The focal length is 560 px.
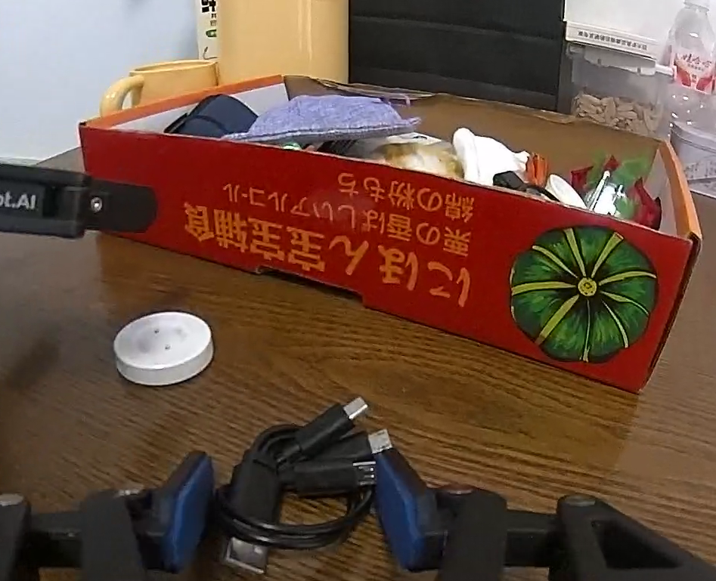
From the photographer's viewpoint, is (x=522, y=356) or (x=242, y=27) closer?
(x=522, y=356)

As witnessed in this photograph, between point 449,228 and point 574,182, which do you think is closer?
point 449,228

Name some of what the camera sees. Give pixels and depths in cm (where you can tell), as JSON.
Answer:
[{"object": "seed jar", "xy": [614, 105], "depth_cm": 53.2}, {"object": "coiled black USB cable", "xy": [292, 481]}, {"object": "red cardboard box", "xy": [368, 233], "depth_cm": 24.3}, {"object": "white round puck", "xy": [163, 348], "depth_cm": 21.3}]

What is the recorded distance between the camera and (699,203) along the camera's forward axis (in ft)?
1.61

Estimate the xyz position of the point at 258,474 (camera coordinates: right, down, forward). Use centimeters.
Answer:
(-2.6, 4.8, 14.1)

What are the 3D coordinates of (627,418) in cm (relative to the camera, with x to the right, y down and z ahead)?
(10.9, 4.9, 20.3)

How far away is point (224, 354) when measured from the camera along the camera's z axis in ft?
0.74

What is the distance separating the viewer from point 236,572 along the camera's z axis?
5.21 inches

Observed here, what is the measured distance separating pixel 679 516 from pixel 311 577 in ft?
0.41

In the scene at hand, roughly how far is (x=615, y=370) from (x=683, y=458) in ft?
0.16

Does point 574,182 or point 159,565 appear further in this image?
point 574,182

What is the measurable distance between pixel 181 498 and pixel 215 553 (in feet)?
0.15

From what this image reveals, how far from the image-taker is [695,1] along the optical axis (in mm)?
519

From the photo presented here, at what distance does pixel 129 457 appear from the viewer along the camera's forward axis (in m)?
0.17

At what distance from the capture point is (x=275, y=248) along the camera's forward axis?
271mm

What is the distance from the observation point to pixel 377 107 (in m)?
0.34

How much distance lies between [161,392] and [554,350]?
16.0cm

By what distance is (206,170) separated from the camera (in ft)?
0.87
